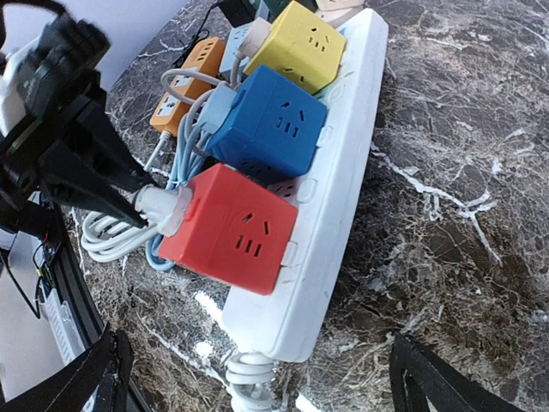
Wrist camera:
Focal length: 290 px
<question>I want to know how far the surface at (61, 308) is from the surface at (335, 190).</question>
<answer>distance from the surface at (61, 308) to the surface at (335, 190) is roughly 45.3 cm</answer>
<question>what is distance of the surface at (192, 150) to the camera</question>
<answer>The depth of the surface at (192, 150) is 29.2 cm.</answer>
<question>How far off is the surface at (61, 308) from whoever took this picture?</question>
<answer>The range from the camera to the surface at (61, 308) is 37.1 cm.</answer>
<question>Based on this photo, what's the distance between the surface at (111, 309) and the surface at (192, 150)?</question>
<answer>The vector from the surface at (111, 309) to the surface at (192, 150) has a length of 22.1 cm.</answer>
